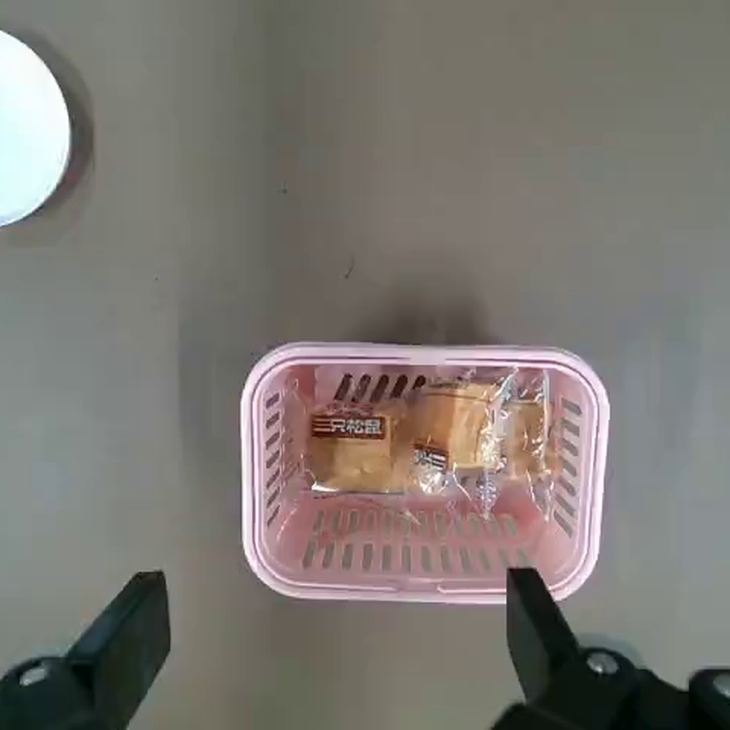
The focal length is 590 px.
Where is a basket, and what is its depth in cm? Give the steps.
Location: (418, 571)
Edges: (242, 468), (602, 479)
Size in the image = sqrt((602 - 242)**2 + (479 - 468)**2) = 360 px
Real size ~ 27.7 cm
Depth = focal length * real size / size in the image = 590 * 27.7 / 360 = 45.4 cm
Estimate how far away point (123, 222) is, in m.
0.579
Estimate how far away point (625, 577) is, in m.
0.609
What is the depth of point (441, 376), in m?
0.580
